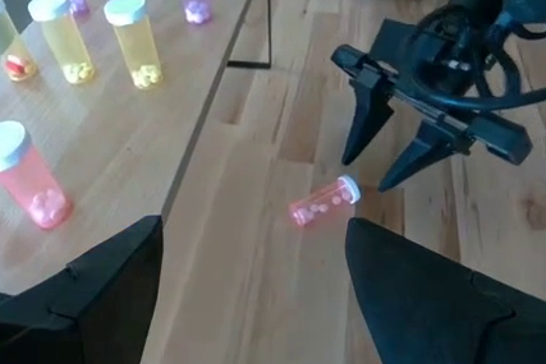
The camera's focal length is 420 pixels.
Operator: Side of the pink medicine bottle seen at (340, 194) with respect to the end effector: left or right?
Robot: I'd say right.
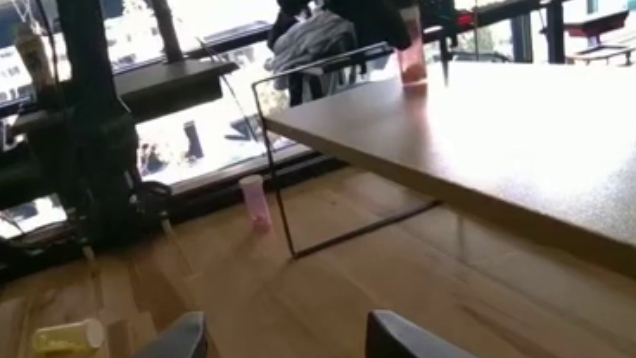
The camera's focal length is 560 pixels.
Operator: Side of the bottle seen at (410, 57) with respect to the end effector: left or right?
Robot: I'd say right.
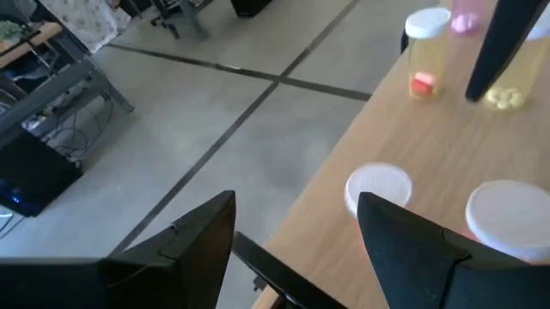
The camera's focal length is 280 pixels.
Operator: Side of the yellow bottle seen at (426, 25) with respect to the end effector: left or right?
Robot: I'd say right.
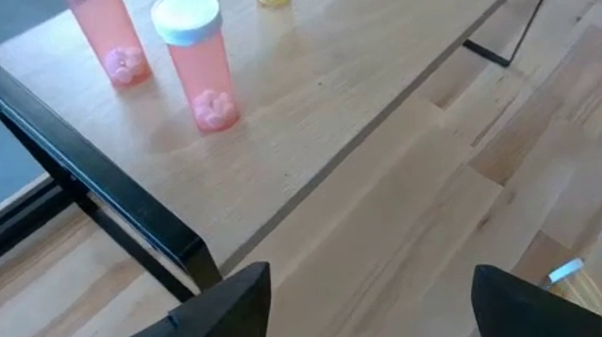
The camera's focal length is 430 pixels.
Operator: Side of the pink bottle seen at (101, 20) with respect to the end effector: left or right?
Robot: I'd say left.
